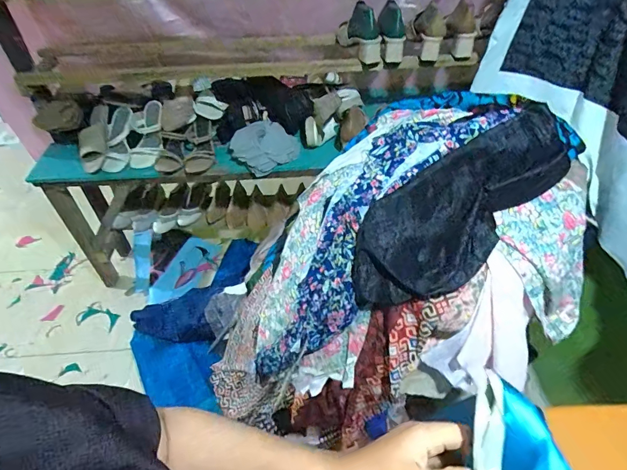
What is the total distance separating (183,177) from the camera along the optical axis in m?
1.137

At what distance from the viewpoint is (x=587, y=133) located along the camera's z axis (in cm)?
97.5

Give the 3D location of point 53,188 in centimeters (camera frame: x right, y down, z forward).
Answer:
(-82.7, -14.8, 120.3)

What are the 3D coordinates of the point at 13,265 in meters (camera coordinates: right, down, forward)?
(-1.322, 0.134, 1.668)

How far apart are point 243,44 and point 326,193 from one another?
654mm

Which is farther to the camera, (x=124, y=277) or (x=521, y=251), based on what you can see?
(x=124, y=277)

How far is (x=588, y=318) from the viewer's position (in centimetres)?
111.9

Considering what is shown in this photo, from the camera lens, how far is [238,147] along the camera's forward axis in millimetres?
1132

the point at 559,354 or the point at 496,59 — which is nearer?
the point at 496,59

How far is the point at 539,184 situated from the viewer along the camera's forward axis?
0.712 metres

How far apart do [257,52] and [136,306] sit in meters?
1.082

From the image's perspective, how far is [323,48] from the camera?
113.8 cm

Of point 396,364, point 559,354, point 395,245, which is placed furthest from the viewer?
point 559,354

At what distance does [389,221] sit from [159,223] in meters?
1.087

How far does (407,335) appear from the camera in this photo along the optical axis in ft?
2.474

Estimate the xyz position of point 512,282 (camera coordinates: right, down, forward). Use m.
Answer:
(0.421, 0.100, 0.798)

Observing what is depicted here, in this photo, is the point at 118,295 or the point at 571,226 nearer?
the point at 571,226

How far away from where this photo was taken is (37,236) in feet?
5.688

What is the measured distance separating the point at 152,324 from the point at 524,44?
4.746ft

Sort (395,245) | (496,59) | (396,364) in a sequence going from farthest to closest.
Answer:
(496,59), (396,364), (395,245)

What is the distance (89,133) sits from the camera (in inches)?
44.65

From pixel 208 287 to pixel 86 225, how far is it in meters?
0.478

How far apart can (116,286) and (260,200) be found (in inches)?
27.11
